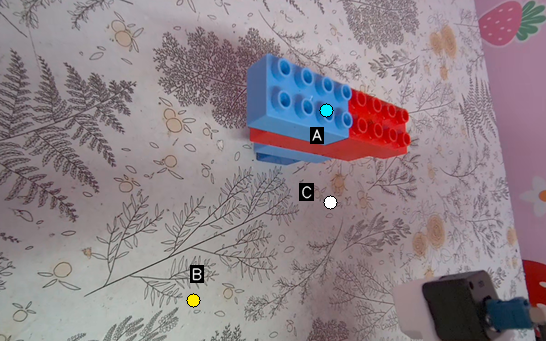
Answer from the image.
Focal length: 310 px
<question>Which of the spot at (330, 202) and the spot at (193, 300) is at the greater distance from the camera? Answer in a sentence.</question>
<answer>The farther one is the spot at (330, 202).</answer>
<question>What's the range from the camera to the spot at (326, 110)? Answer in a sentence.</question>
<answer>The spot at (326, 110) sits about 19 centimetres away.</answer>
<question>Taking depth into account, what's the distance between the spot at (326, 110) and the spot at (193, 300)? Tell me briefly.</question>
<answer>~14 centimetres</answer>
